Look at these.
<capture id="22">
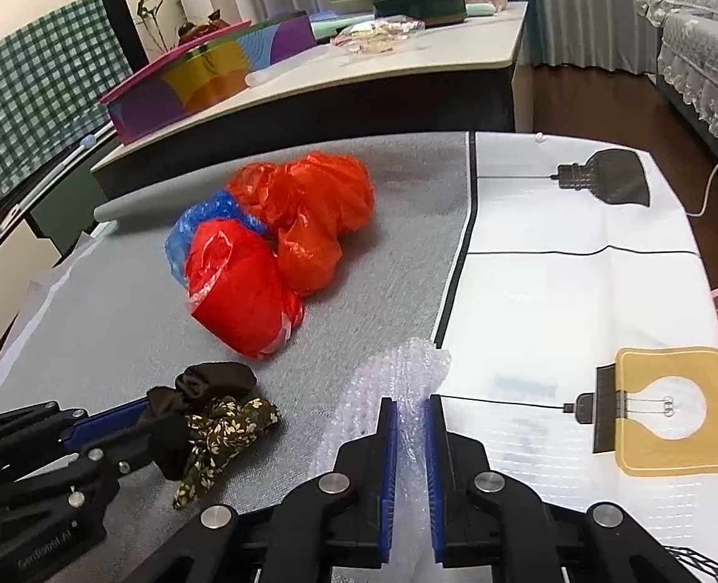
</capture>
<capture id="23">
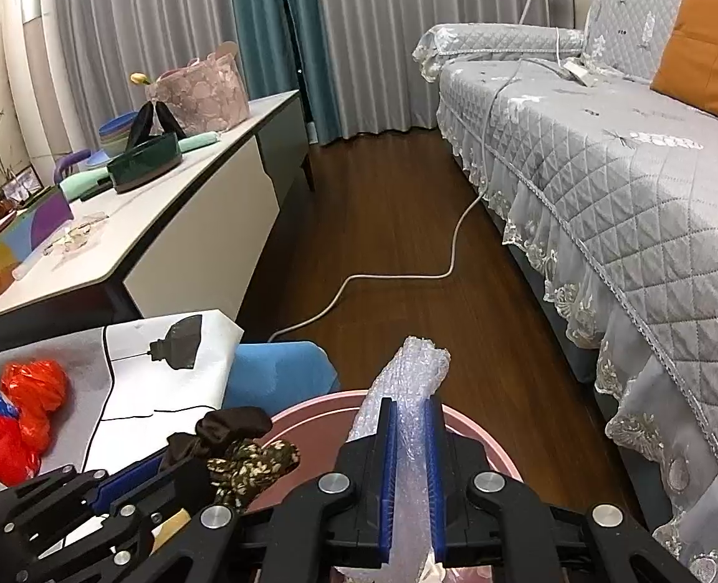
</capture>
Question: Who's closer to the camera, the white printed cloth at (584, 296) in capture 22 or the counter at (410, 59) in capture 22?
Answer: white printed cloth

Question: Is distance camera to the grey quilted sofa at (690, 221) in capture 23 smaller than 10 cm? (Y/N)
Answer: N

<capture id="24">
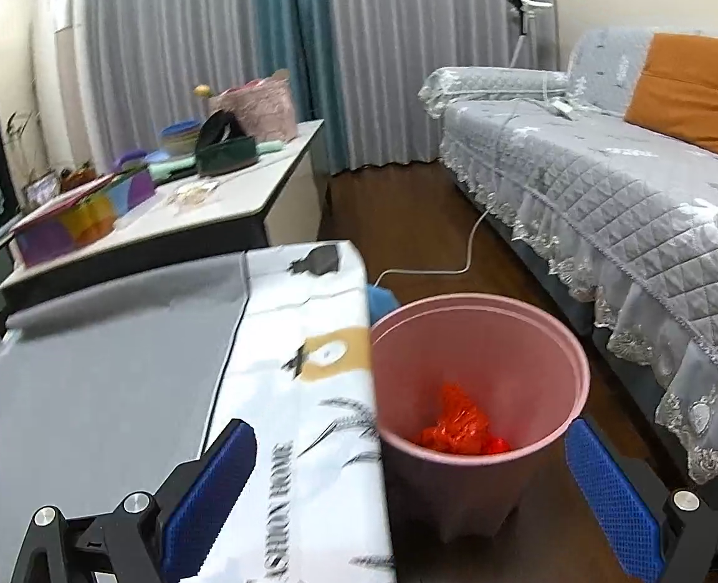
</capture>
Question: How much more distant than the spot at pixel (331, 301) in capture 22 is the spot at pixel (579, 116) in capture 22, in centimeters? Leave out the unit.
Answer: 82.1

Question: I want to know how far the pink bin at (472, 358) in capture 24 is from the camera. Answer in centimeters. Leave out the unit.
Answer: 49.5

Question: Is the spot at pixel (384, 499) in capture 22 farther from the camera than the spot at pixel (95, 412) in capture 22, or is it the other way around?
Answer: spot at pixel (95, 412) in capture 22

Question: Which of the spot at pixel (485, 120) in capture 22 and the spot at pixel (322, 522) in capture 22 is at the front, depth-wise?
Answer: spot at pixel (322, 522) in capture 22

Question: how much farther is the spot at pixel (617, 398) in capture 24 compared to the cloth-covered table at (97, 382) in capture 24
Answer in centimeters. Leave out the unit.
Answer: 21.1

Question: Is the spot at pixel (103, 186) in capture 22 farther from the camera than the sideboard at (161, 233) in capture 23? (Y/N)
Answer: Y

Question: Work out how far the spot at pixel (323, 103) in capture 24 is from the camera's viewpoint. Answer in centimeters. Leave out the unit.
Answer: 204.4

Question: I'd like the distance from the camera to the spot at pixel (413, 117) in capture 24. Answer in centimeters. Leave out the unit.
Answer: 213.1

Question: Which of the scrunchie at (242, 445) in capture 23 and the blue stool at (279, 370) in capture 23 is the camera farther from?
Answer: blue stool

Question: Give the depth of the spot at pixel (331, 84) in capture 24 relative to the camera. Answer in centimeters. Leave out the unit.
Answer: 200.1

